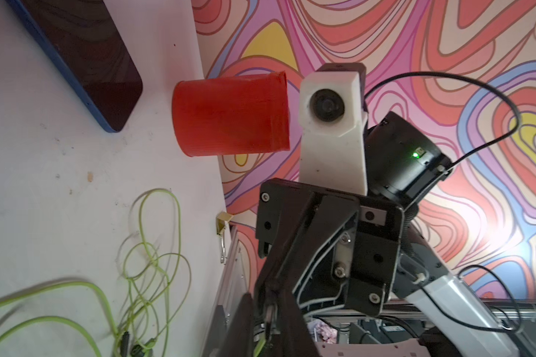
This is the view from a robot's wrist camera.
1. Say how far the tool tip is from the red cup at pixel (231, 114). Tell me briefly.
25.9 centimetres.
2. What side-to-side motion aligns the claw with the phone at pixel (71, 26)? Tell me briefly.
Best guess: 13.5 centimetres left.
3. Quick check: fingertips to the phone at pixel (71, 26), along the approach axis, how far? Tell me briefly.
Close to 13.4 centimetres.
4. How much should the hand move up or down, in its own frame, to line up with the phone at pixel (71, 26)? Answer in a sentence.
The phone at pixel (71, 26) is 9.2 centimetres up.
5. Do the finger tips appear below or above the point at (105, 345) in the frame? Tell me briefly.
The finger tips appear above the point at (105, 345) in the frame.
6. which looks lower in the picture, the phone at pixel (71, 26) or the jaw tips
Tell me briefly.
In the picture, the jaw tips appear lower than the phone at pixel (71, 26).
